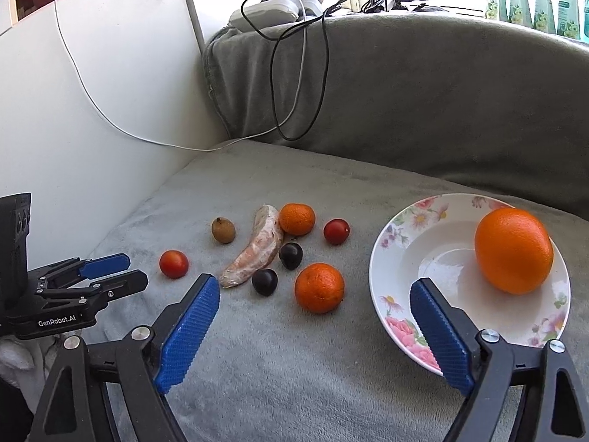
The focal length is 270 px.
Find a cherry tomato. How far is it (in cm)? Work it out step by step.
Location: (336, 231)
Opposite edges: (326, 241), (346, 221)
Size in the image = sqrt((346 - 326)^2 + (241 - 221)^2) = 28 px
Real size ≈ 2.7 cm
Distance from the camera = focal length * real size / size in the image = 270 * 2.7 / 28 = 26.0 cm
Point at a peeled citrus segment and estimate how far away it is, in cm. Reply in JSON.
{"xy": [254, 254], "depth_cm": 25.1}
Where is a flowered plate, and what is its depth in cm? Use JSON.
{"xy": [402, 237], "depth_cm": 22.6}
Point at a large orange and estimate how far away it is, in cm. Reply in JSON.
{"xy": [513, 256], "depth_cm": 15.4}
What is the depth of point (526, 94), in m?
0.199
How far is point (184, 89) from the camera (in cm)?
41.9
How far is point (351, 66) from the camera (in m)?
0.300
